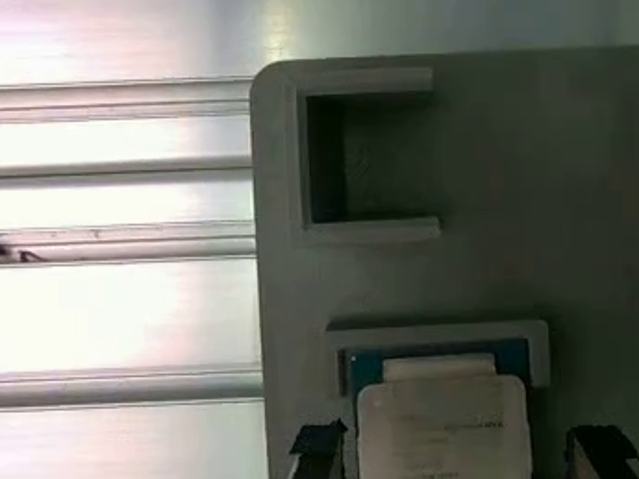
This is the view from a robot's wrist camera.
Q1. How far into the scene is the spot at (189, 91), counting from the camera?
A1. approx. 0.206 m

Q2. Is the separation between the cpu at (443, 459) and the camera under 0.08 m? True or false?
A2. false

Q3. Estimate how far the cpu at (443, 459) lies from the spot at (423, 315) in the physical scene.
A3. approx. 0.037 m

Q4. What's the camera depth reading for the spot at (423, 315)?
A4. approx. 0.197 m

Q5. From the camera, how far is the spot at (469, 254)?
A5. approx. 0.195 m

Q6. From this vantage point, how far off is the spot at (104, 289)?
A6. approx. 0.212 m

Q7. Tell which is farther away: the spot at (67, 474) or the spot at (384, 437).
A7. the spot at (67, 474)

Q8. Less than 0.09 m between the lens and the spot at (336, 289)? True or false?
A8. false

